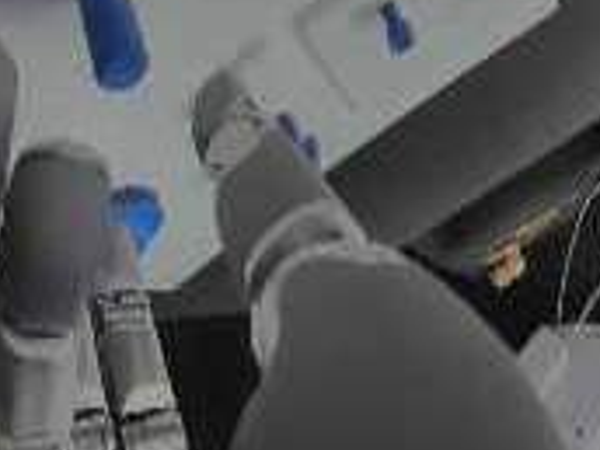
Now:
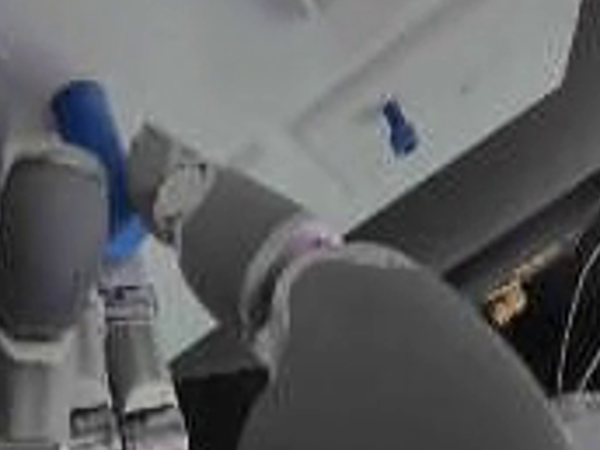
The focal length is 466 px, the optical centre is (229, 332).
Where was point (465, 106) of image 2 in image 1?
[462, 18]
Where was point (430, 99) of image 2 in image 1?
[427, 2]
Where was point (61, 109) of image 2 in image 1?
out of view
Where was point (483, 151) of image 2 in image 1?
[481, 77]
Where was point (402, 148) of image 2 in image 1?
[401, 44]
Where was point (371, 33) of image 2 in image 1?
out of view
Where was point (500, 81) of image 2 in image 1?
out of view
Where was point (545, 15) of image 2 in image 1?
out of view
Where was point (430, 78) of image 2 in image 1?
out of view
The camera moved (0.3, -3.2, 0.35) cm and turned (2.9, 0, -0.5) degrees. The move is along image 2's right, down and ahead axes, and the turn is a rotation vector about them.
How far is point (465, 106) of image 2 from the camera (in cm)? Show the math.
Match in image 1: (462, 18)
Lens distortion: too large to triangulate
Estimated depth ≈ 24.8 cm
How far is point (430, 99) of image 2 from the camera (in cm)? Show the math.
Match in image 1: (427, 2)
Lens distortion: too large to triangulate
Estimated depth ≈ 22.6 cm
